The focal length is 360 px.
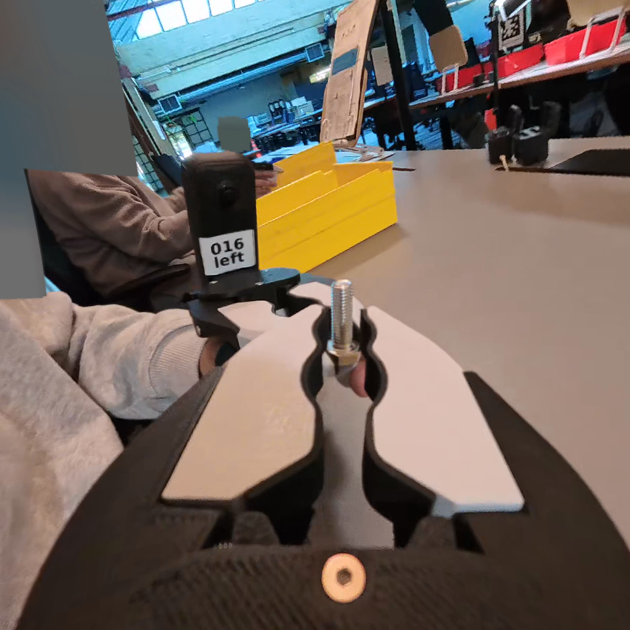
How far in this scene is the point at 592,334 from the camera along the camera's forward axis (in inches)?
10.68

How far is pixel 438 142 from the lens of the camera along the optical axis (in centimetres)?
492.0

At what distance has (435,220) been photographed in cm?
60.3

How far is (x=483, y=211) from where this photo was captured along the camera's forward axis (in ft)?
1.852

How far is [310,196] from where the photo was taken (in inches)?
30.13

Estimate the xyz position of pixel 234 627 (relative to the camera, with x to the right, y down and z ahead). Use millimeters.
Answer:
(-10, 40, 45)

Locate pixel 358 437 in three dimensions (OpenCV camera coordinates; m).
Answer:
(0.036, 0.097, 0.274)

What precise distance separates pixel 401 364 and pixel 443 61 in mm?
3117

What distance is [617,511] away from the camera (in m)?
0.168

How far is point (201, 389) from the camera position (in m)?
0.091

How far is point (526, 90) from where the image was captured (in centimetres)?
193.2

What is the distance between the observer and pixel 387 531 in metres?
0.206

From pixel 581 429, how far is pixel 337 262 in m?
0.433

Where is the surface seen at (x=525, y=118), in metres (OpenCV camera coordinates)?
(1.268, -1.169, 2.084)

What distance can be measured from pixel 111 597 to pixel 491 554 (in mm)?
57

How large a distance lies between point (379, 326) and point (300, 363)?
3.1cm

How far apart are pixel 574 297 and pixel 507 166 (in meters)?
0.506

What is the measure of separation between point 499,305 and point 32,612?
37.6cm
